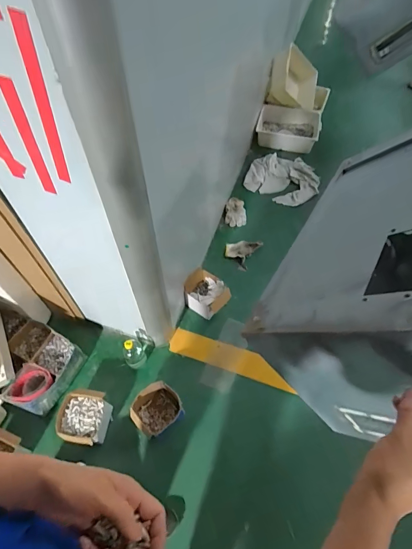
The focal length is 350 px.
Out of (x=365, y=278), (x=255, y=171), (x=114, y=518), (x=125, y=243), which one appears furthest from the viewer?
(x=255, y=171)

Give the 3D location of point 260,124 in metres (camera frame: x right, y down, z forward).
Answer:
(0.333, -0.924, 2.152)

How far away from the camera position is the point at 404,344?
15.04 inches

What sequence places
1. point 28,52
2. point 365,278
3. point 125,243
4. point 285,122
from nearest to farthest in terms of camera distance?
point 365,278 < point 28,52 < point 125,243 < point 285,122

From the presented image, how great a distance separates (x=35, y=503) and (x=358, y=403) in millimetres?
455

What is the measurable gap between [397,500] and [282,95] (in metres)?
2.284

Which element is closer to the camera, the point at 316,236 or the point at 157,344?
the point at 316,236

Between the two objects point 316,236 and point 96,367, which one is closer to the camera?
point 316,236

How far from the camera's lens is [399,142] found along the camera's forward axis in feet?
2.334

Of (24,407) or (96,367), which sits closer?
(24,407)

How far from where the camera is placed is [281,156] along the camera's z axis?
207.2 cm

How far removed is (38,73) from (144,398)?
1015 millimetres

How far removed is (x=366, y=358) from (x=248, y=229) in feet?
4.462

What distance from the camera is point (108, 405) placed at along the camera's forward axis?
123.6cm

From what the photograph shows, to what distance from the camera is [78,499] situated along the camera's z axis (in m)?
0.313

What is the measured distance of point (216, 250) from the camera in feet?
5.449

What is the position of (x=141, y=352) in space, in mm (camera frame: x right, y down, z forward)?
(-253, 307, 1368)

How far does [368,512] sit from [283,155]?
2084mm

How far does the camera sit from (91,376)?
4.368 ft

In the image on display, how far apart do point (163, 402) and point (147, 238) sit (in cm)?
68.2

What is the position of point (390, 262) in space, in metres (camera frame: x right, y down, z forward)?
(0.501, -0.033, 0.944)

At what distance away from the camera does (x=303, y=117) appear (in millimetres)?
2139

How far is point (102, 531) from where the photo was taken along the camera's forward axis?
0.334 meters
